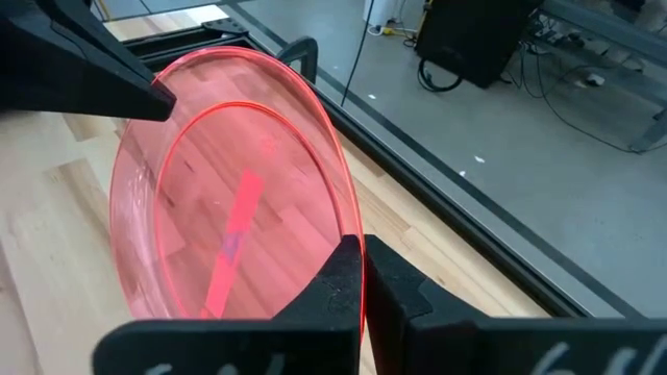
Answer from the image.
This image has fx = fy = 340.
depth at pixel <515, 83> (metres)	2.4
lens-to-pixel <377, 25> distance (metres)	2.7
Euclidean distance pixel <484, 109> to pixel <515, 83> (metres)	0.5
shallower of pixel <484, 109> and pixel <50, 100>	pixel <50, 100>
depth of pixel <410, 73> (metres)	2.3
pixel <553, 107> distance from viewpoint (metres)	2.3
